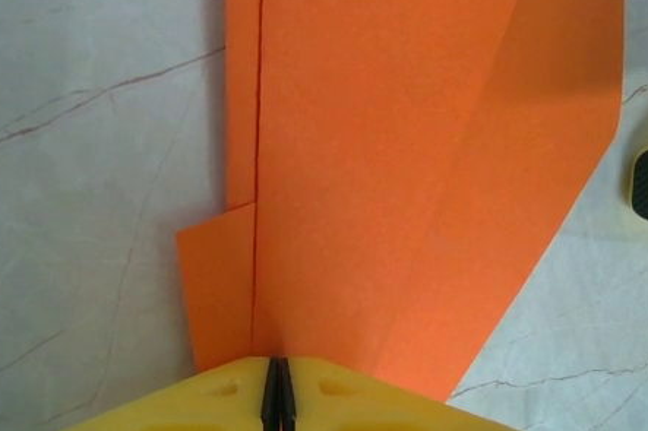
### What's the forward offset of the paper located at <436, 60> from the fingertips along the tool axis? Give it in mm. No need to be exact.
approximately 28 mm

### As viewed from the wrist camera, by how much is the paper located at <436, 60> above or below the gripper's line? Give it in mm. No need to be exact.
46 mm up

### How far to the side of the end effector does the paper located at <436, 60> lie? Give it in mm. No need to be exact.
27 mm right

